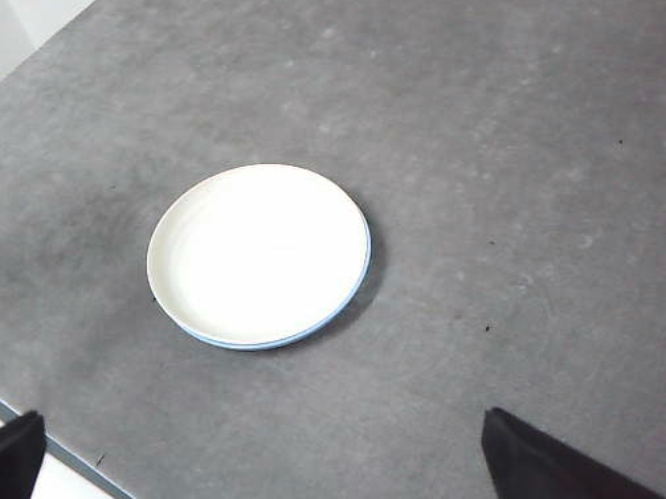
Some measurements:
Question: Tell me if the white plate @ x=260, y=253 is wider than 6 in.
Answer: yes

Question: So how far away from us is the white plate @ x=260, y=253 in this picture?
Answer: 56.0 cm.

